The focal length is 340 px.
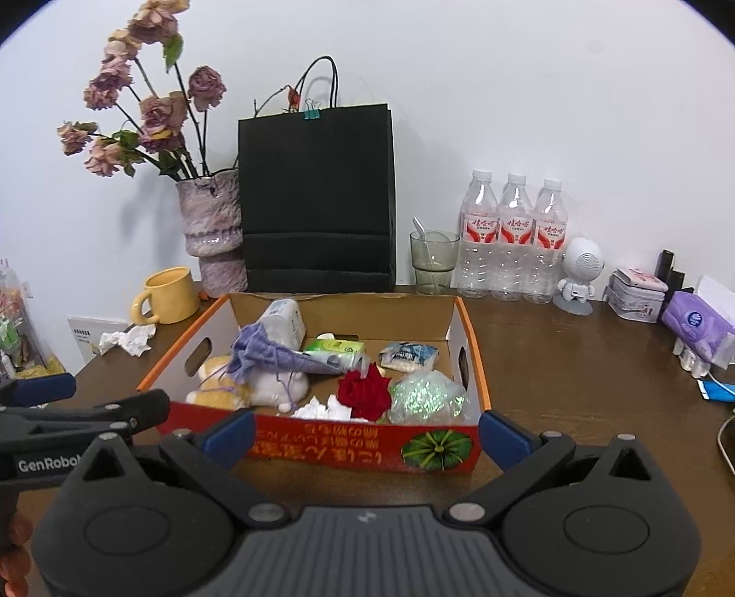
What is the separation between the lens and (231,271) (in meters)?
0.606

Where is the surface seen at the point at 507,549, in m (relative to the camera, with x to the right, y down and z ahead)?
(0.023, 0.036, 0.044)

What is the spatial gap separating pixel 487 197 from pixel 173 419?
1.769 ft

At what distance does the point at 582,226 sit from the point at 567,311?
0.546 ft

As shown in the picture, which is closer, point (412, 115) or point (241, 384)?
point (241, 384)

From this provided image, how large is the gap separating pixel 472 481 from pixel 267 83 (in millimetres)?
693

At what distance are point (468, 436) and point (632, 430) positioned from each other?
0.237 metres

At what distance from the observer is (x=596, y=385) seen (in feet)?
1.218

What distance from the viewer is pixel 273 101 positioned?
0.496 metres

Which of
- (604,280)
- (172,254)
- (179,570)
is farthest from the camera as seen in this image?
(172,254)

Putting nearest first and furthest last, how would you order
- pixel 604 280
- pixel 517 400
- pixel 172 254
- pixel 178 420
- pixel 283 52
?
pixel 178 420, pixel 517 400, pixel 283 52, pixel 604 280, pixel 172 254

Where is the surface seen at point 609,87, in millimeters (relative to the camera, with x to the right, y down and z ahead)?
(433, -439, 374)

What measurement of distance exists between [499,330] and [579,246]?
21.9 centimetres

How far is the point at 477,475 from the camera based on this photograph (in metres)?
0.281

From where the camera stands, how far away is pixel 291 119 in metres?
0.445

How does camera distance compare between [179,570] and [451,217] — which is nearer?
[179,570]

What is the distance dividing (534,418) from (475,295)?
304 mm

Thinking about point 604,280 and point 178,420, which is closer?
point 178,420

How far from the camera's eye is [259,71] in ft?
1.573

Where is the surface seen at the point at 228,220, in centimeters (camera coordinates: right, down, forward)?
(-24.9, -19.7, 54.9)

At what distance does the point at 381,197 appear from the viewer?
468mm

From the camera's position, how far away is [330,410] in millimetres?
322

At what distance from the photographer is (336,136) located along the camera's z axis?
0.443m
